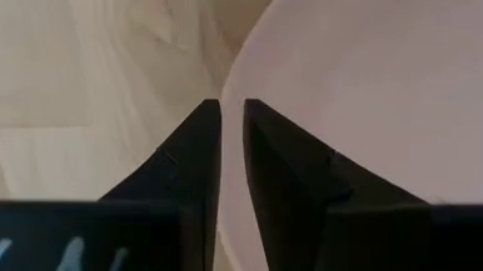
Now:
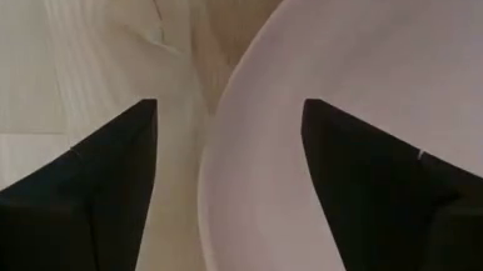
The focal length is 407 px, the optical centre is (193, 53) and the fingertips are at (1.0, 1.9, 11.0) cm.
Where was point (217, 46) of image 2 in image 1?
[222, 44]
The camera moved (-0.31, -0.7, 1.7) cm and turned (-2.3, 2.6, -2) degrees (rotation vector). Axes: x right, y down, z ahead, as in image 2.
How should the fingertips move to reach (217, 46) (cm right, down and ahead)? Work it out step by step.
Same point in image 1: (222, 44)
Lens distortion: small
Without the rotation = (222, 44) rotated by (2.3, -2.6, 2) degrees = (204, 28)
Parallax in y = 28 - 46 = -18 px
Pixels from centre = 28 - 53 = -25 px
Depth = (focal length * move down - pixels from centre * move ahead) / parallax = (407 * (-0.7) - (-25) * 1.7) / (-18) = (-284.9 - (-42.5)) / (-18) = -242.4 / (-18) = 13.5 cm
Right of the camera = (x - centre x) * depth / focal length = (217 - 193) * 13.5 / 407 = 0.8 cm
Down from the camera = (y - centre y) * depth / focal length = (46 - 53) * 13.5 / 407 = -0.2 cm
From the fingertips = (right, down, depth) - fingertips = (0.8, -0.2, 13.5) - (1.0, 1.9, 11.0) = (-0.2, -2.1, 2.5) cm
Would the fingertips close on that exact spot? no
